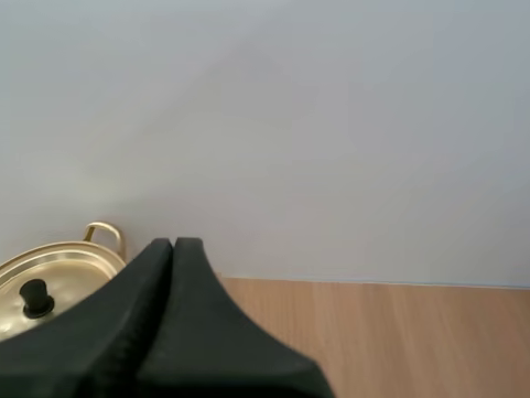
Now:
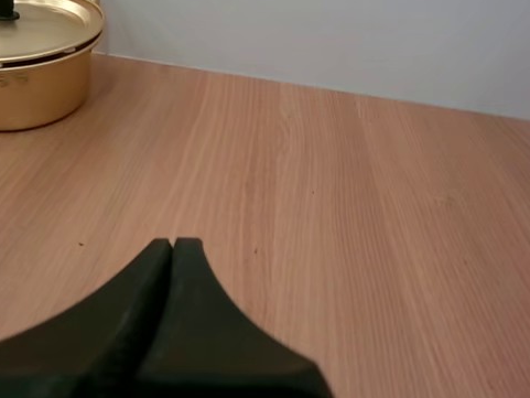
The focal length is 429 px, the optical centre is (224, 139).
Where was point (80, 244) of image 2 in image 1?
out of view
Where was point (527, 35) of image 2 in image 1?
out of view
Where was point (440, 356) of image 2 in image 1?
out of view
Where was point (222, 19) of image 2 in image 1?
[243, 235]
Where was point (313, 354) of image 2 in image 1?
out of view
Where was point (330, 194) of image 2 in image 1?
out of view
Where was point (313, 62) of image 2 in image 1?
[340, 259]
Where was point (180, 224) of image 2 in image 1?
out of view
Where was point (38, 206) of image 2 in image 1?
out of view
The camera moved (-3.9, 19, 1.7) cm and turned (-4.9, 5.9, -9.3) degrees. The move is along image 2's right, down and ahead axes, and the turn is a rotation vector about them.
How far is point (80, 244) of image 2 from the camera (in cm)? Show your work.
Same point in image 1: out of view, so can't triangulate
Depth ≈ 27.0 cm
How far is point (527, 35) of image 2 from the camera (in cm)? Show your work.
Same point in image 1: out of view, so can't triangulate
Depth ≈ 42.2 cm
